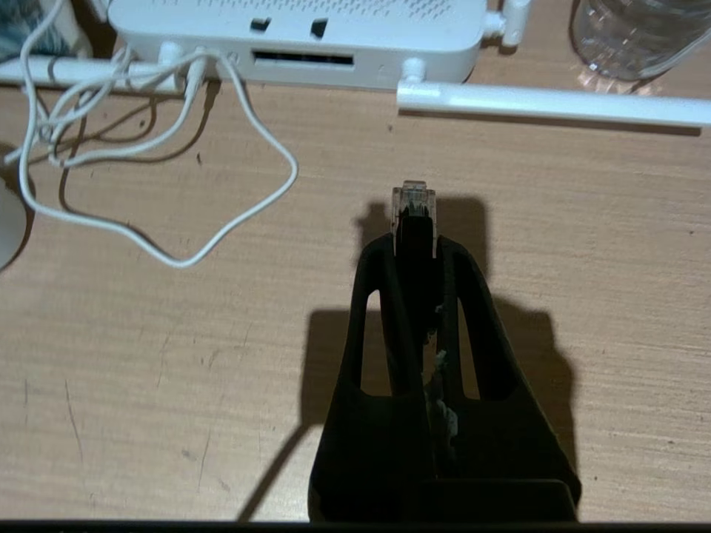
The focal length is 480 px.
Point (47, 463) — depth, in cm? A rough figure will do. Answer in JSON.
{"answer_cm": 22}
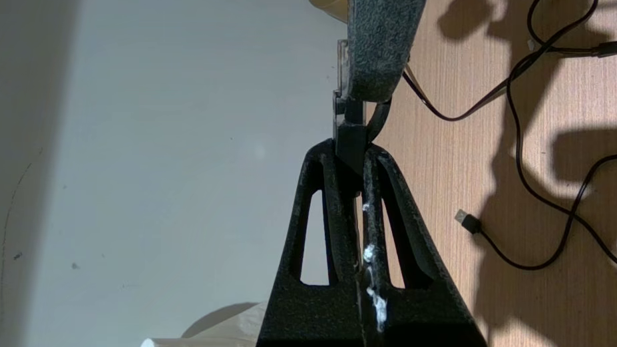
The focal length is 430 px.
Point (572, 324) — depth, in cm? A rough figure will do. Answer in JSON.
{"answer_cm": 37}
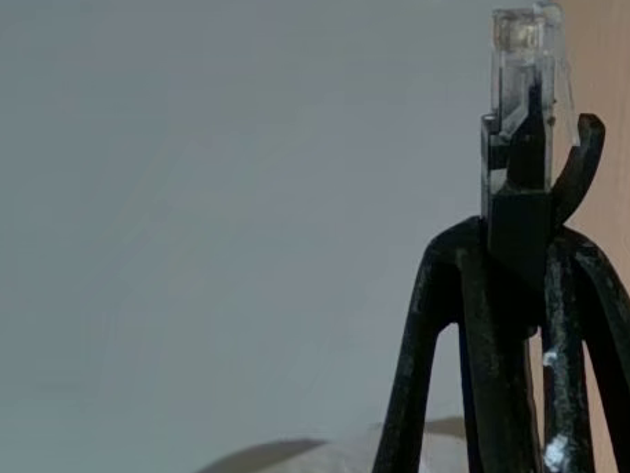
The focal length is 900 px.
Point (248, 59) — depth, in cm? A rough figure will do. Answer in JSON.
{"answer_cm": 48}
